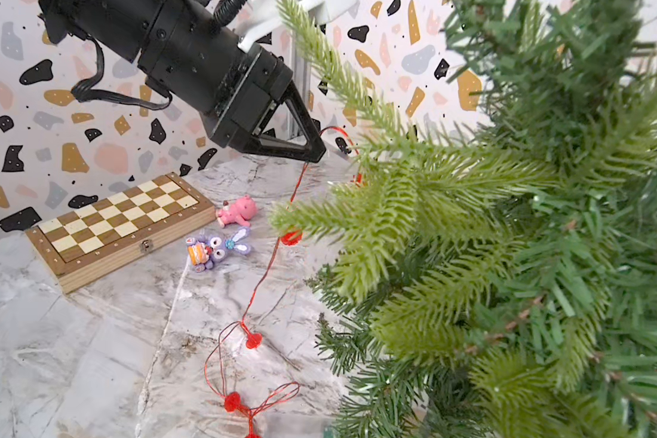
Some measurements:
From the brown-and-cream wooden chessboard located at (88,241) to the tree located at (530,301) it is 22.0 in.
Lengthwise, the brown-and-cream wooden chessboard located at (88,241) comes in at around 9.2 in.
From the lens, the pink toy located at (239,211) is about 25.1 in away.
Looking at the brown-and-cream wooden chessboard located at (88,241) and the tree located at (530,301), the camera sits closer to the tree.
